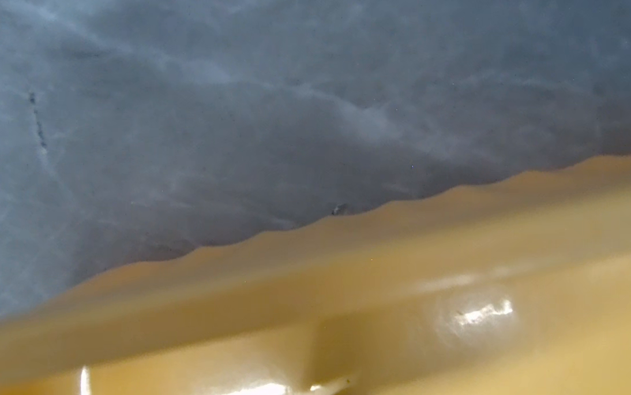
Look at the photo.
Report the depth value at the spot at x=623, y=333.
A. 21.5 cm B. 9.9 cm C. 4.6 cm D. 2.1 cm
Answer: B
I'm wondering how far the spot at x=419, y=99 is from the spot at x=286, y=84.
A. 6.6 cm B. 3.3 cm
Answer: B
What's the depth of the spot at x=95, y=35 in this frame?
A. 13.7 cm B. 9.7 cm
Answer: B
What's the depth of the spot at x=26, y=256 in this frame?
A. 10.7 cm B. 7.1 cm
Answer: A
